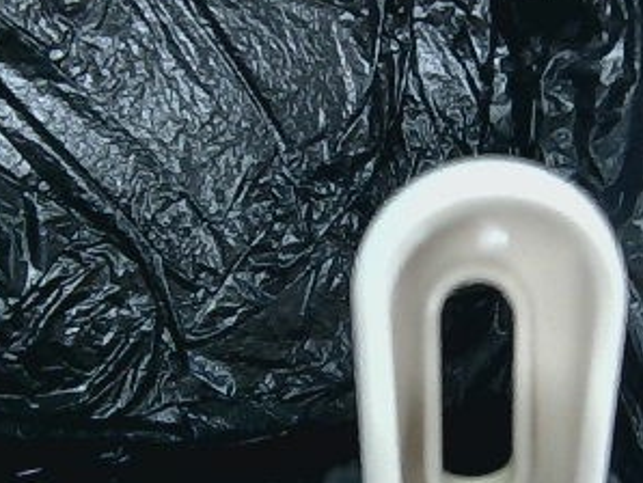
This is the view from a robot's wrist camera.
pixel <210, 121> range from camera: 39.7 centimetres
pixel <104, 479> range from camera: 39.0 centimetres
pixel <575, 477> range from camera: 13.1 centimetres
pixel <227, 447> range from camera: 39.6 centimetres
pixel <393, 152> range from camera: 40.0 centimetres
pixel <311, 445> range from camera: 40.0 centimetres
